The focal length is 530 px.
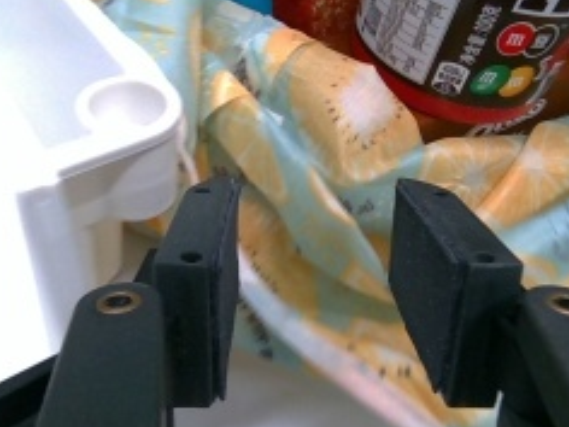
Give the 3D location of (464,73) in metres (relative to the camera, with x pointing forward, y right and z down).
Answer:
(0.140, 0.048, -0.037)

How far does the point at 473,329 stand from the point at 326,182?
0.057 m

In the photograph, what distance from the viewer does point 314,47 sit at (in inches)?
5.56

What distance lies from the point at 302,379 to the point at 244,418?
21mm

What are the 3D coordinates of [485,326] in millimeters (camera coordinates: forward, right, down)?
(79, 31, 17)

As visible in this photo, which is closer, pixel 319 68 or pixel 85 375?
pixel 85 375

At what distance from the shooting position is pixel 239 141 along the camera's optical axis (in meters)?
0.132

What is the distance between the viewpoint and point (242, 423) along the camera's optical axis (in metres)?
0.144

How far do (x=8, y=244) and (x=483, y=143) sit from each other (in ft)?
0.495

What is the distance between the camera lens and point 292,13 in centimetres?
18.4

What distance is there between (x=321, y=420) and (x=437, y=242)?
0.084m

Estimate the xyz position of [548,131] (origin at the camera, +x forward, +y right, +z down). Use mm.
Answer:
(168, 85, -26)

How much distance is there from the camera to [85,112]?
98mm

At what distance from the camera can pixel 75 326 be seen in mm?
67

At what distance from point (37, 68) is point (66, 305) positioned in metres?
0.095

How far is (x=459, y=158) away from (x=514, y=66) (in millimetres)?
27

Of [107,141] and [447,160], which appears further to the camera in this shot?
[447,160]

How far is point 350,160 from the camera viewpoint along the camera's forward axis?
0.416 ft

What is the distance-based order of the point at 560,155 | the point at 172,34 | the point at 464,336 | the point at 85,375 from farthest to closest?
the point at 560,155
the point at 172,34
the point at 464,336
the point at 85,375

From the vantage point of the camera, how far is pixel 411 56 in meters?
0.144

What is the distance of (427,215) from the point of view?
9.1 cm

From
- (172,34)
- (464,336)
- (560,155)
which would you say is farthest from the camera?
(560,155)

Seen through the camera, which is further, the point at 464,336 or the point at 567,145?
the point at 567,145
